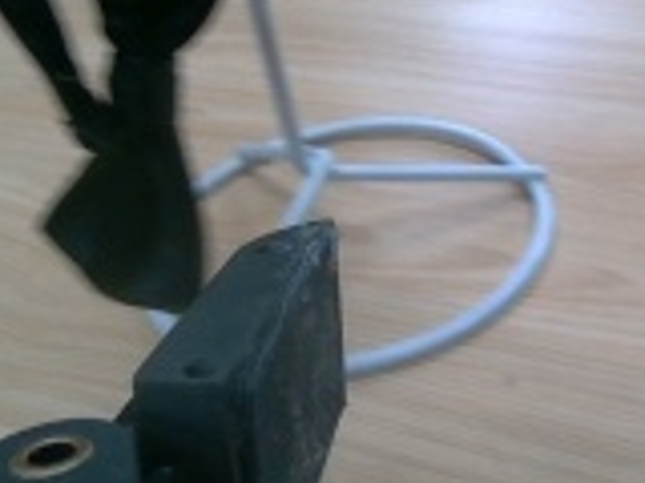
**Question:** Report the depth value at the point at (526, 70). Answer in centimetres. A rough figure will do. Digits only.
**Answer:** 37

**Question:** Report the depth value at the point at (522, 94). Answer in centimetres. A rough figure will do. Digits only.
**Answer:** 36

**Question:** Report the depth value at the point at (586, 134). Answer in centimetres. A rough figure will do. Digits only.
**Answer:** 32

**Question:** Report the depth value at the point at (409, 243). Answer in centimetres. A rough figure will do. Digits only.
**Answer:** 29

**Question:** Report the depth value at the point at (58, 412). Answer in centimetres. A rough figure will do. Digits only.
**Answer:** 26

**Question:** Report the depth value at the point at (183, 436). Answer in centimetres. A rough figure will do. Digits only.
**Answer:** 7

